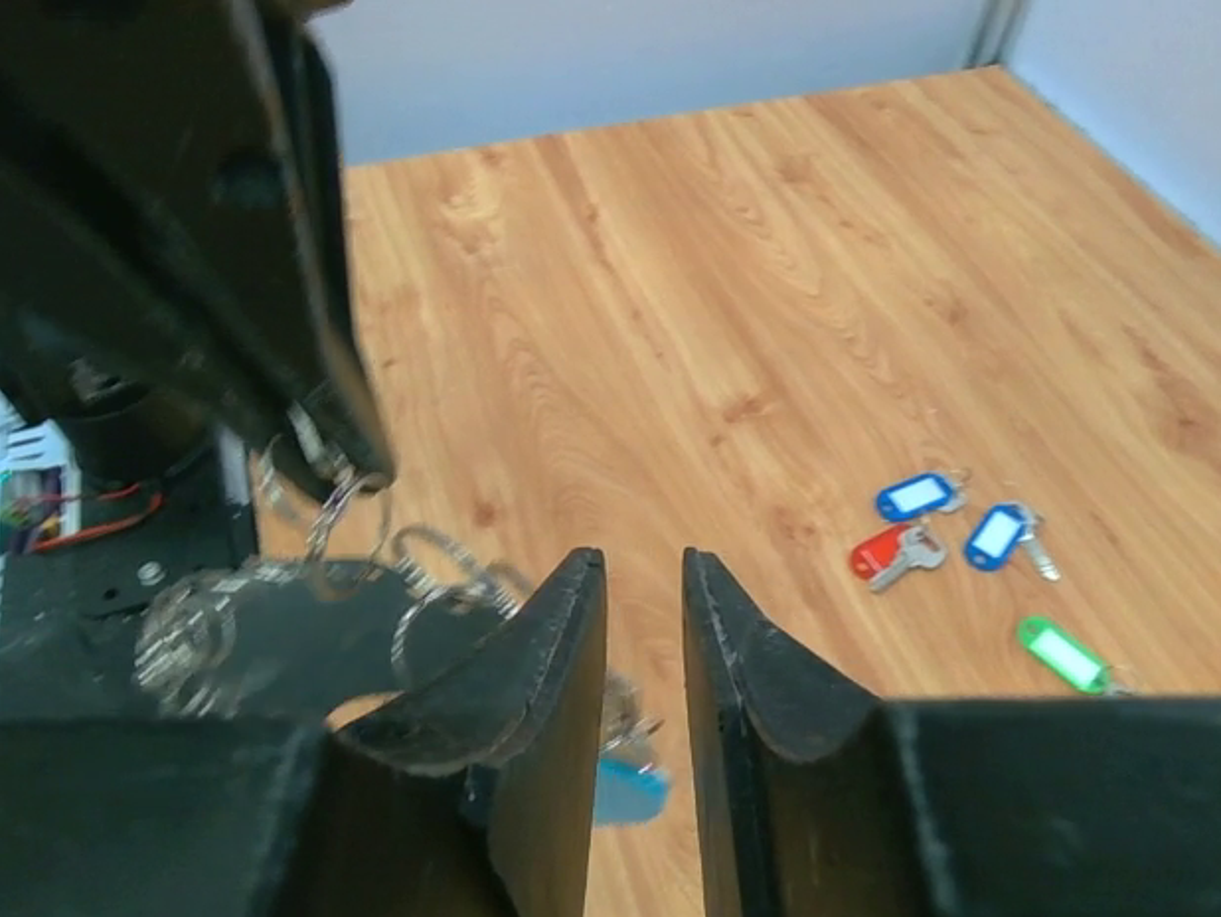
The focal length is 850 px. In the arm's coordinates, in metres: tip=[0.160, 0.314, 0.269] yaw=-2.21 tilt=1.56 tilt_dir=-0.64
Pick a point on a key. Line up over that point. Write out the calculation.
Key: pixel (919, 548)
Going straight down, the gripper lands at: (596, 907)
Gap right in the image ≈ 0.168 m
Gap up in the image ≈ 0.180 m
Image right, in the arm's axes = (cos(yaw), sin(yaw)) = (cos(-2.21), sin(-2.21)) = (-0.597, -0.803)
Image up, in the arm's axes = (-sin(yaw), cos(yaw)) = (0.803, -0.597)
Move = gap right * image right + gap up * image up = 0.168 * (-0.597, -0.803) + 0.180 * (0.803, -0.597) = (0.044, -0.242) m
Target = tip + move = (0.160, 0.314) + (0.044, -0.242) = (0.204, 0.072) m
Distance to move = sqrt(0.044^2 + (-0.242)^2) = 0.246 m
Lined up before the move (within 0.02 m)? 0.246 >= 0.02, so no
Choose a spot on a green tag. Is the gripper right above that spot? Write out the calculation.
Green tag: pixel (1046, 641)
Going straight down, the gripper lands at: (596, 907)
Gap right in the image ≈ 0.224 m
Gap up in the image ≈ 0.125 m
Image right, in the arm's axes = (cos(yaw), sin(yaw)) = (cos(-2.21), sin(-2.21)) = (-0.597, -0.803)
Image up, in the arm's axes = (-sin(yaw), cos(yaw)) = (0.803, -0.597)
Move = gap right * image right + gap up * image up = 0.224 * (-0.597, -0.803) + 0.125 * (0.803, -0.597) = (-0.033, -0.254) m
Target = tip + move = (0.160, 0.314) + (-0.033, -0.254) = (0.127, 0.060) m
Distance to move = sqrt((-0.033)^2 + (-0.254)^2) = 0.256 m
Lined up (within 0.02 m)? 0.256 >= 0.02, so no
